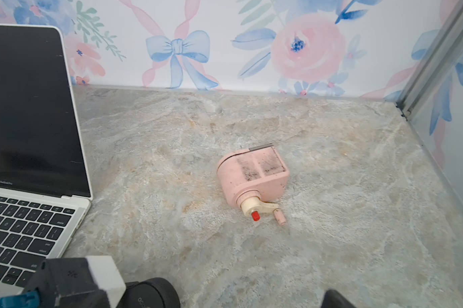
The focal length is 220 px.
**Question:** Scanning the image like a line of Arabic text, which would you come to first, the pink pencil sharpener at (252,178) or the black oval mouse at (150,306)?
**Answer:** the pink pencil sharpener

**Question:** In photo terms, if a rope tied to the black oval mouse at (150,306) is pulled rightwards, does the black oval mouse at (150,306) move away from the centre or toward the centre?
**Answer:** toward the centre

**Question:** Rotating the picture 90 degrees counterclockwise, which would sit farther left, the pink pencil sharpener at (252,178) or the black oval mouse at (150,306)?
**Answer:** the pink pencil sharpener

